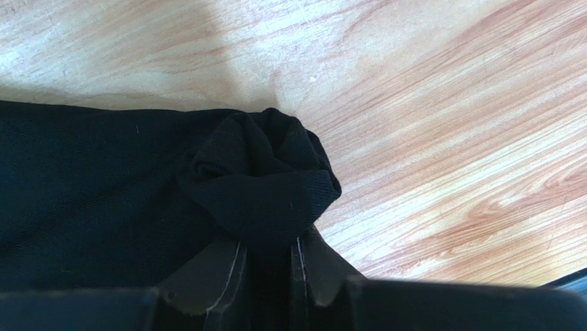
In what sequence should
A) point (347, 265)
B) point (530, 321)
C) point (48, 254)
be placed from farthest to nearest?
point (48, 254) → point (347, 265) → point (530, 321)

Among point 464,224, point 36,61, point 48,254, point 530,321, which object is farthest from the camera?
point 464,224

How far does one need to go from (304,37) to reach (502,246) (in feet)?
0.507

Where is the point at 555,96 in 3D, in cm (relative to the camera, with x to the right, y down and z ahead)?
(11.0, -2.9, 17.5)

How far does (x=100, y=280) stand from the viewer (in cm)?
15.6

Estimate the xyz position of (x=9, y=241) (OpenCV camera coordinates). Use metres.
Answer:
(-0.104, 0.028, 0.139)

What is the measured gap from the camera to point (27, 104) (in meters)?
0.127

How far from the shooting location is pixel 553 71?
16.9 cm

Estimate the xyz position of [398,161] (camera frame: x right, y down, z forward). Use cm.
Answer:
(4.4, -0.2, 17.3)

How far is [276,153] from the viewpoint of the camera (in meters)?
0.138

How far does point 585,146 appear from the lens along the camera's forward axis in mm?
192

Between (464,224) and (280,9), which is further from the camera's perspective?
(464,224)

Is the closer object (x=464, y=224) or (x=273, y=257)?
(x=273, y=257)

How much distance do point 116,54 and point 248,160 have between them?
5.5 cm

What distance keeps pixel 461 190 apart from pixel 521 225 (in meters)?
0.047

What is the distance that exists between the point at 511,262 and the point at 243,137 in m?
0.170

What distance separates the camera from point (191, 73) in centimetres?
13.6

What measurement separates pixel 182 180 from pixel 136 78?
1.49 inches

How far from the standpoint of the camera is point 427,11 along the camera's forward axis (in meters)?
0.145

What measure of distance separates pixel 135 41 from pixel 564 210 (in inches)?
8.53

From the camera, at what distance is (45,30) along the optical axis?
0.120 meters

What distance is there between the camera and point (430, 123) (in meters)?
0.168

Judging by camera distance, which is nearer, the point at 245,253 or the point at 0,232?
the point at 245,253
